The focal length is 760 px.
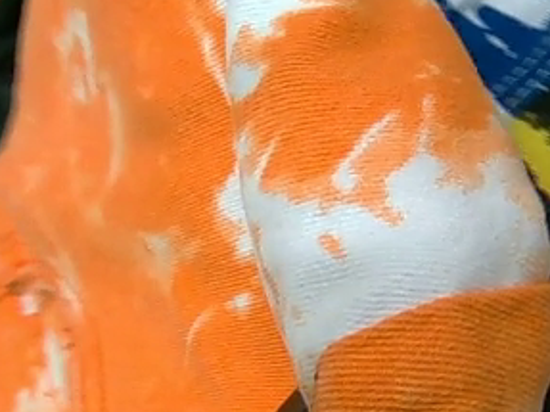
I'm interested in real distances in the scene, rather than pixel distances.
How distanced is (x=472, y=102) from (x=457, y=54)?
0.039 ft

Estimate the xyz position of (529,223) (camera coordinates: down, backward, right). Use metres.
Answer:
(0.002, -0.110, 0.038)

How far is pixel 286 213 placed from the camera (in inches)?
4.62

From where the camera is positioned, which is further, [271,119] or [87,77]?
[87,77]

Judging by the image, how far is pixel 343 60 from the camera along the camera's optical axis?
12.3 cm

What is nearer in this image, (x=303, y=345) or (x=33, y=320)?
(x=303, y=345)

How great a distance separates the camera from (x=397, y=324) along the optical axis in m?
0.102

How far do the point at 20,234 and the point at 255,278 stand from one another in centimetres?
11.7

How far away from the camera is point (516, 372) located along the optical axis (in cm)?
10.2

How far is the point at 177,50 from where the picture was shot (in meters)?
0.176

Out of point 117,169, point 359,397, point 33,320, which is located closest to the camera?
point 359,397

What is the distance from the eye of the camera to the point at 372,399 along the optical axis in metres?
0.099

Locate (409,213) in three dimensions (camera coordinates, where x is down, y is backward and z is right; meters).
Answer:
(0.001, -0.108, 0.019)

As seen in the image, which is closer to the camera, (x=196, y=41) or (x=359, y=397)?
(x=359, y=397)

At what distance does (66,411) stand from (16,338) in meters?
0.039

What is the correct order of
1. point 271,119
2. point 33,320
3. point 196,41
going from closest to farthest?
point 271,119, point 196,41, point 33,320

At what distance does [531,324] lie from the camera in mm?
105

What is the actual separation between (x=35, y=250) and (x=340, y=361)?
15.5 cm

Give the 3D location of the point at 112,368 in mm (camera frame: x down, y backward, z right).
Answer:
(42, -197, -41)

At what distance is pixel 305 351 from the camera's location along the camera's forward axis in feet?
0.370

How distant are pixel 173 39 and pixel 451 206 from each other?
91 mm

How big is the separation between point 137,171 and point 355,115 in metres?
0.086

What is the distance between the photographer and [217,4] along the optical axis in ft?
0.534
